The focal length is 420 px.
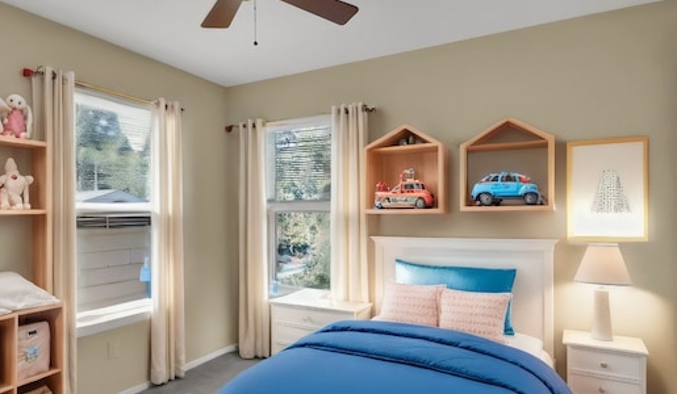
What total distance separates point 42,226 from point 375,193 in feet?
7.70

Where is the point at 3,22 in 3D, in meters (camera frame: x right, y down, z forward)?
(-2.04, -1.06, 2.46)

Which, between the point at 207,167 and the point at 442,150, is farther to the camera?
the point at 207,167

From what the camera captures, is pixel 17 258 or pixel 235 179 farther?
pixel 235 179

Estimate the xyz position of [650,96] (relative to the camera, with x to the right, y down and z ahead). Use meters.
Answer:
(1.93, -0.62, 2.77)

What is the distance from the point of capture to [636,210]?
9.00ft

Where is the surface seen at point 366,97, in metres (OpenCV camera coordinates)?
(0.23, -0.84, 3.64)

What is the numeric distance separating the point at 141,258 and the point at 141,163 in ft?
2.55

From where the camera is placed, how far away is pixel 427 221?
132 inches

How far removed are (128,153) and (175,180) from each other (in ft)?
1.40

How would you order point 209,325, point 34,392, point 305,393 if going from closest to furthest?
point 305,393 < point 34,392 < point 209,325

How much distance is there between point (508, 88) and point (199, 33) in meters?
2.25

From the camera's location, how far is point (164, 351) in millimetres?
3286

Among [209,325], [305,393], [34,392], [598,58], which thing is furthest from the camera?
[209,325]

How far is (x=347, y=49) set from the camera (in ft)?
11.1

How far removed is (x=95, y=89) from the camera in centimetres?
292

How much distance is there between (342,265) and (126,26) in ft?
7.92

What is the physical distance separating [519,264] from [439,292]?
2.03 feet

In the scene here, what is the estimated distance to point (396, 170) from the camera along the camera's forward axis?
353 centimetres

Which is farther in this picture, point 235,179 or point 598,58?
point 235,179

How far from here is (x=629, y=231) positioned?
276cm

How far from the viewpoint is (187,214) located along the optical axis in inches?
146

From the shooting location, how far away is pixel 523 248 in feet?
9.79
